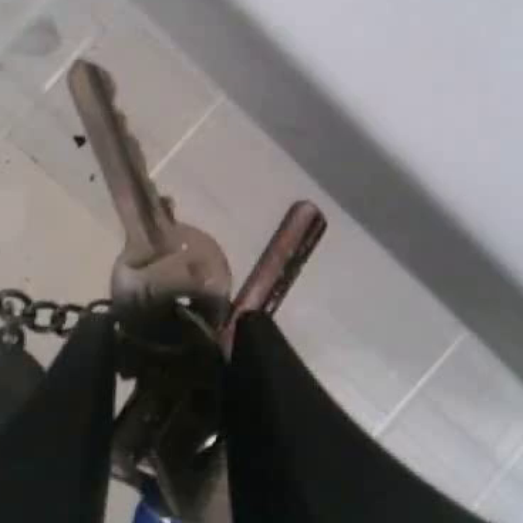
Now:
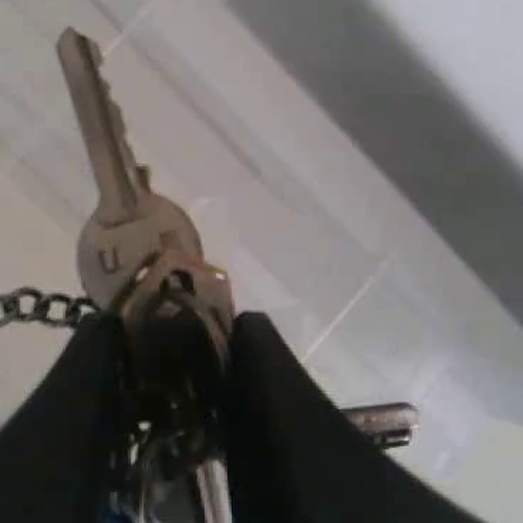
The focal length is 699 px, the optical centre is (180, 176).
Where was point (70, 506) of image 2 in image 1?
on the gripper
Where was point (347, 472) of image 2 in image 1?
on the gripper
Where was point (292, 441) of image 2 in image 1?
on the gripper
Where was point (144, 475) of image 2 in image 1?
moved
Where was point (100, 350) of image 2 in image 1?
on the gripper
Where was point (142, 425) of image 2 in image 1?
moved
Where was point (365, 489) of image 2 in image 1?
on the gripper
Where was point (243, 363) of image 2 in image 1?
on the gripper
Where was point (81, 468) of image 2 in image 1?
on the gripper
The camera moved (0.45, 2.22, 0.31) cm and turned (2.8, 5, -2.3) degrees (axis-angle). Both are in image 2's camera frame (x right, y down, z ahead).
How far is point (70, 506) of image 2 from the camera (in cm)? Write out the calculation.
Match in image 1: it moves with the camera, so can't triangulate
Depth ≈ 6.5 cm
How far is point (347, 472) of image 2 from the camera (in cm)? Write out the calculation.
Match in image 1: it moves with the camera, so can't triangulate
Depth ≈ 7.2 cm
